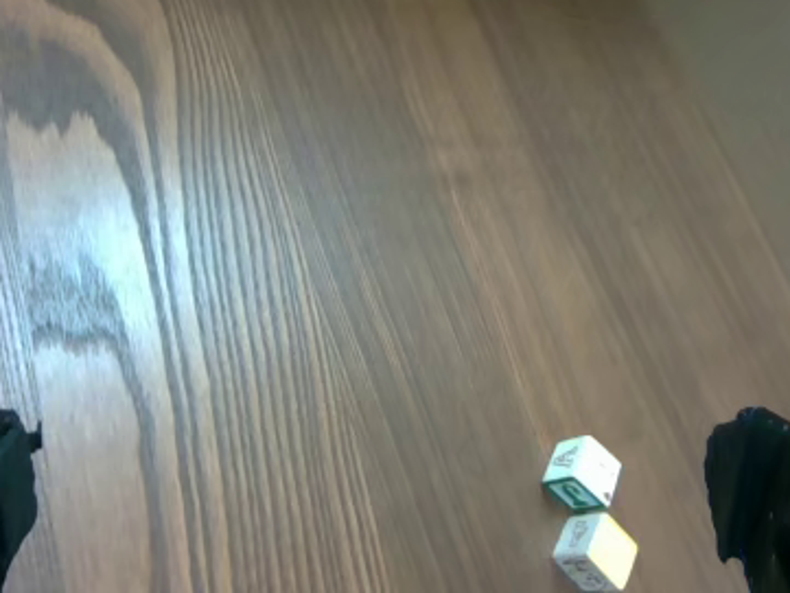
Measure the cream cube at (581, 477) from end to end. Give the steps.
Real size: about 3.8 cm
Opposite edges: (564, 500), (603, 450)
Apparent size = sqrt((603 - 564)^2 + (500 - 450)^2) = 63 px
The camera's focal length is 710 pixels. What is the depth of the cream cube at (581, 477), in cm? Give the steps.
Distance = focal length * real size / apparent size = 710 * 3.8 / 63 = 42.8 cm
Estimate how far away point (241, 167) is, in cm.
43.2
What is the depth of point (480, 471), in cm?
41.6
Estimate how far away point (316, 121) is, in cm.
47.8
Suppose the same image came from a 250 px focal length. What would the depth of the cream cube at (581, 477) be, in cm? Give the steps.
Distance = focal length * real size / apparent size = 250 * 3.8 / 63 = 15.1 cm
